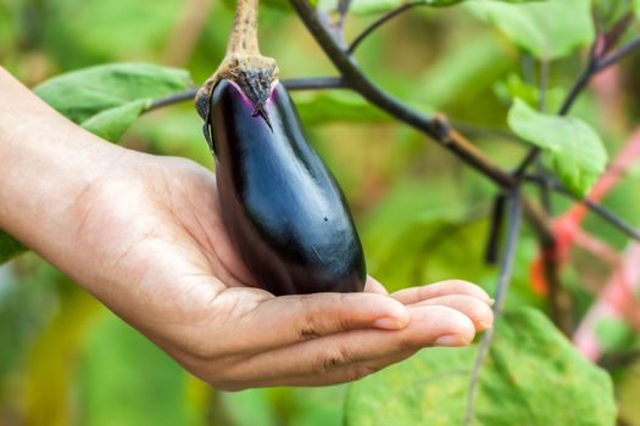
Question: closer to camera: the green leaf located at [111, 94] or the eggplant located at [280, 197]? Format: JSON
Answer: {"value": "eggplant"}

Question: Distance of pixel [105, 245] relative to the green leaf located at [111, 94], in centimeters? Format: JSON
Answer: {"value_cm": 15.6}

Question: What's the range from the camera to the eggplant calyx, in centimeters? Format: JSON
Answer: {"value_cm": 67.4}

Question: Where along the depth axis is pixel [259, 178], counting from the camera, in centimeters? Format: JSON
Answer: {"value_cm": 67.4}

